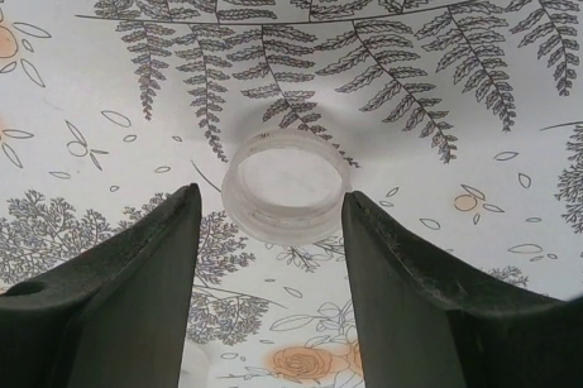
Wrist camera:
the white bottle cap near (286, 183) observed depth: 16.8 centimeters
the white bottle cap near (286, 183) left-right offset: right by 0.5 centimeters
